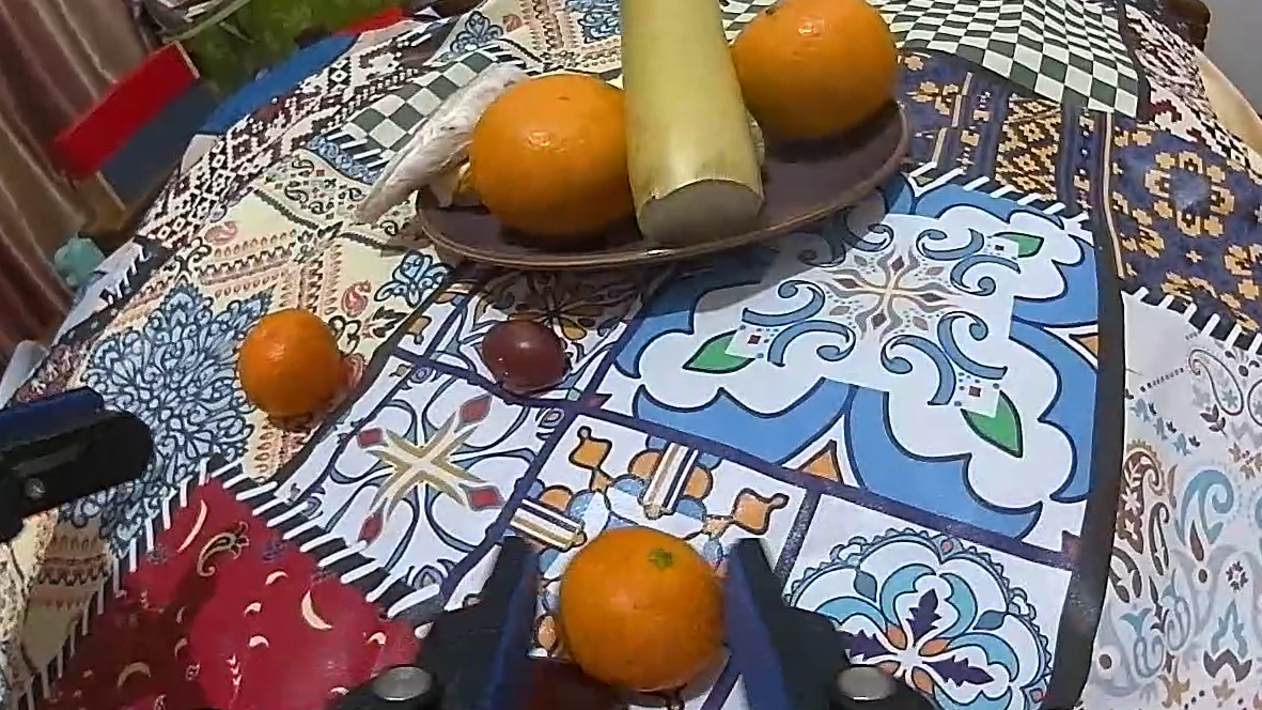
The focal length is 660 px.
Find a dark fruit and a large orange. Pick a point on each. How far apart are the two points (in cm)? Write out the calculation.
Dark fruit: at (523, 354), depth ~ 18.7 cm
Large orange: at (813, 60), depth ~ 20.4 cm
Offset across the image ~ 14.3 cm
Depth offset = 20.4 - 18.7 = 1.7 cm
Distance = sqrt(offset across the image**2 + depth offset**2) = sqrt(14.3**2 + 1.7**2) = 14.4 cm
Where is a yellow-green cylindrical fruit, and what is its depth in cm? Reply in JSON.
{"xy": [695, 152], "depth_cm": 16.2}
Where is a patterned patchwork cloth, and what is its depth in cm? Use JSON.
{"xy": [1062, 417], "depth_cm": 14.0}
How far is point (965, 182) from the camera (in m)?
0.204
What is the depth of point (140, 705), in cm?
13.7
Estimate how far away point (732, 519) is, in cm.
14.8
